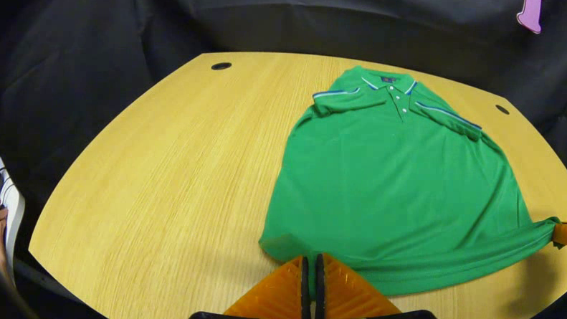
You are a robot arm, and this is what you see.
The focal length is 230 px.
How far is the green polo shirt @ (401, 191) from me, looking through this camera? 22.8 cm
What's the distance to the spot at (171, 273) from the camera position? 17.2 cm
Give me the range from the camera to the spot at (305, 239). 19.6 cm
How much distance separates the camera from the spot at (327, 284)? 10.4 cm
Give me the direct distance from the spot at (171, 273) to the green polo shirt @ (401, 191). 25.8 cm
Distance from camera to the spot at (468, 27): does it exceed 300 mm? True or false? true
